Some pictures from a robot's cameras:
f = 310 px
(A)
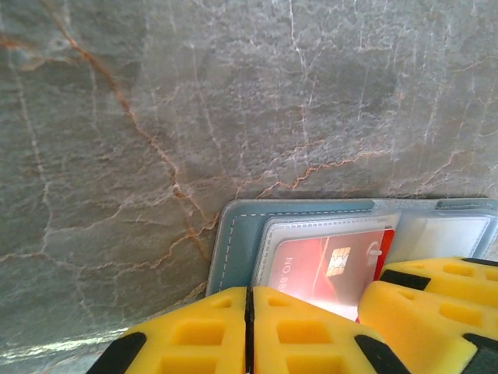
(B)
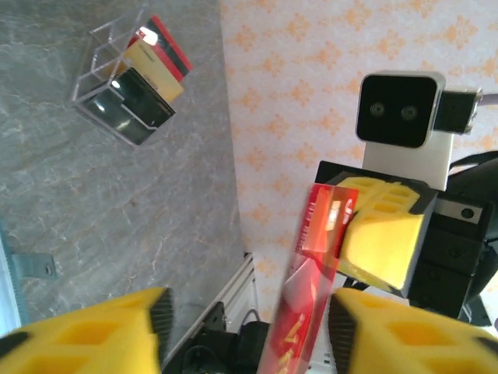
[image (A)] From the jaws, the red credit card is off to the right as seen in the photo.
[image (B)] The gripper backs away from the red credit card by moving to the right.
